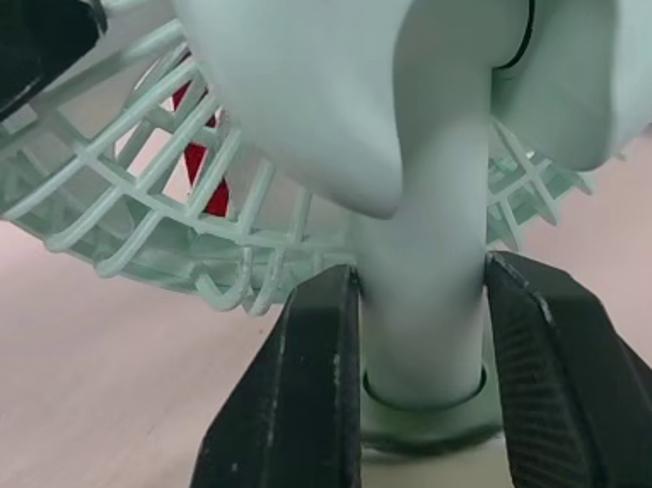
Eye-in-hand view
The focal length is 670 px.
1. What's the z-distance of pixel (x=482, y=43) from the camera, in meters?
0.072
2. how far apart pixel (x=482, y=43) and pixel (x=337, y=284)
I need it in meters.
0.034
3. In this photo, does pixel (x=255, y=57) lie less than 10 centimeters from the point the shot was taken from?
yes
